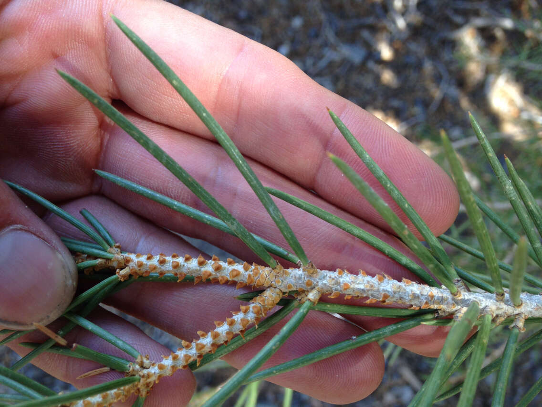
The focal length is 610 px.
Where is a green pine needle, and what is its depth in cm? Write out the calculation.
Location: (219, 139)
Opposite edges: (115, 17), (306, 264)
Size in pixels = sqrt((306 - 115)**2 + (264 - 17)**2) = 312 px
Actual size ~ 5.2 cm
Depth = focal length * actual size / size in pixels = 610 * 5.2 / 312 = 10.2 cm
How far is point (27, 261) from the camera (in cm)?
12.2
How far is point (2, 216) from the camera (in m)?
0.12
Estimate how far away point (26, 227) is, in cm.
12.4
